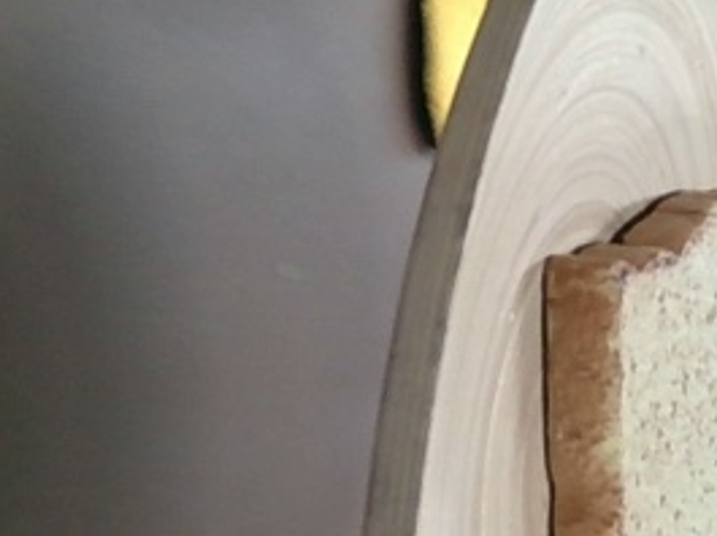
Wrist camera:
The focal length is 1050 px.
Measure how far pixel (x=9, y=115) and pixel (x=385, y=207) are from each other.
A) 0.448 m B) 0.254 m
B
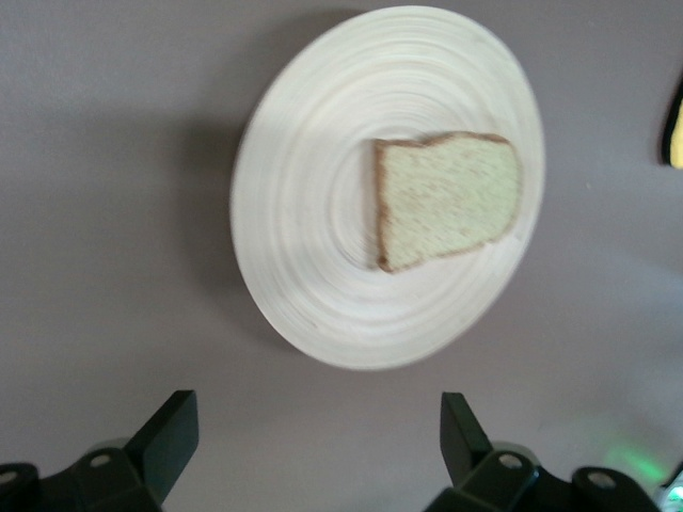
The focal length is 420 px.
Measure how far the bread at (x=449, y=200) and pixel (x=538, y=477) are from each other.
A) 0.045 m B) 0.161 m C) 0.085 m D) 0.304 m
D
